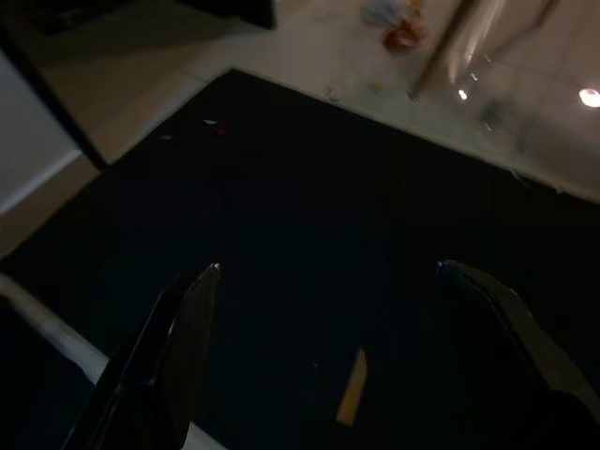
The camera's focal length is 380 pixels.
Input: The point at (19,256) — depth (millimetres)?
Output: It's 928 mm away.
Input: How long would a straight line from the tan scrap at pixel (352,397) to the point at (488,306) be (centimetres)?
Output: The distance is about 71.5 cm.
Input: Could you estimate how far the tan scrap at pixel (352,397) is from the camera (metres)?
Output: It's about 0.723 m away.
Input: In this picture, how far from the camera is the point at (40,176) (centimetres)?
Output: Around 94.9 cm.
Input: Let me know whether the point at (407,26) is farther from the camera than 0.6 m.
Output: yes
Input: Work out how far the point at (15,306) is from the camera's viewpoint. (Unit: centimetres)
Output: Estimated at 86.4 cm.
